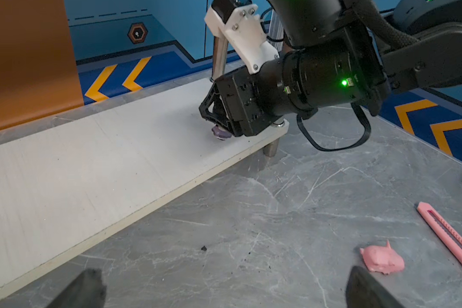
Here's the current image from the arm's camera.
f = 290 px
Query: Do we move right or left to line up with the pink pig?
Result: right
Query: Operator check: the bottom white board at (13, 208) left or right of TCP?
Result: left
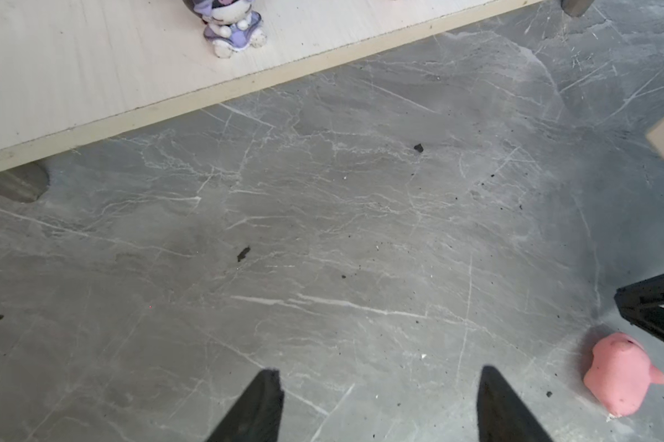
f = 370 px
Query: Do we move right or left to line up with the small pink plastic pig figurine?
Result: right
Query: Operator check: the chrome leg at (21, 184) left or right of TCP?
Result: left
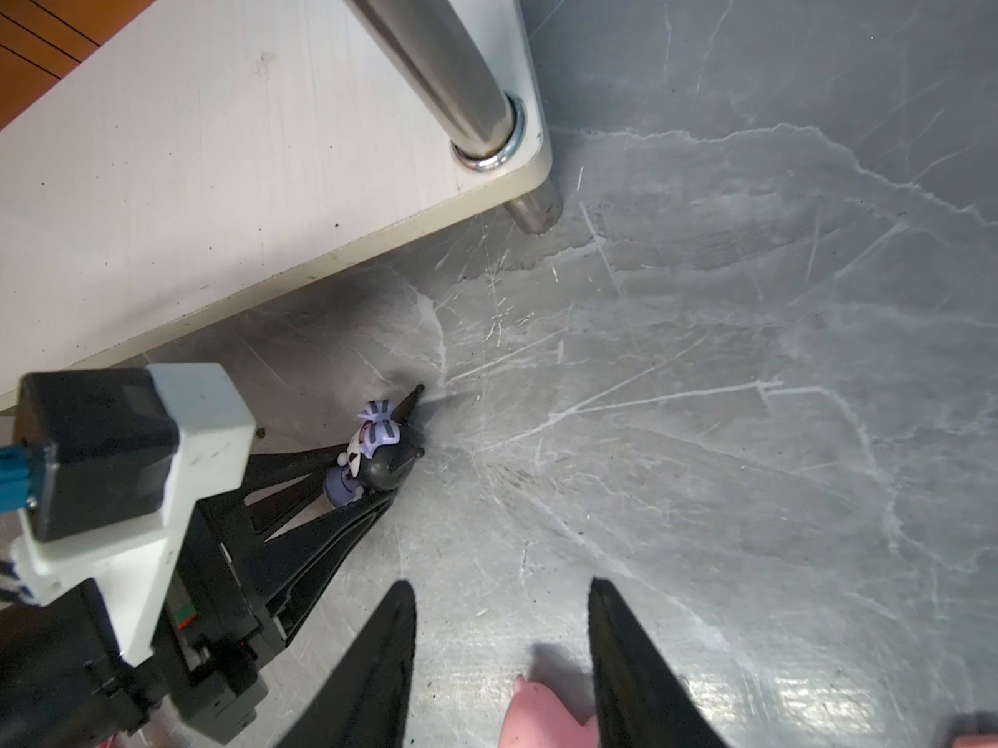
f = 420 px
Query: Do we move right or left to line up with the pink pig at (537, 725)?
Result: right
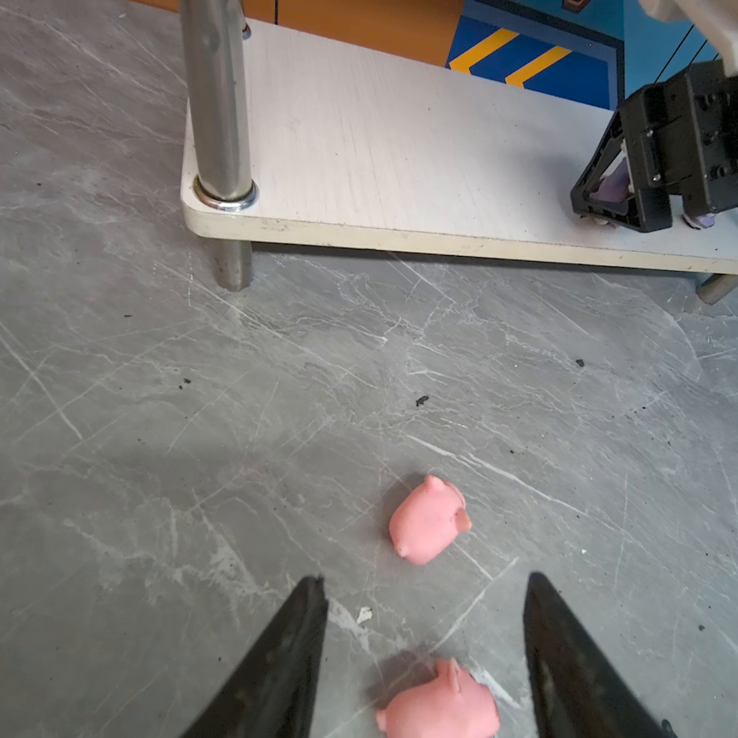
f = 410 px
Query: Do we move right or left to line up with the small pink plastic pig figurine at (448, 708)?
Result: right
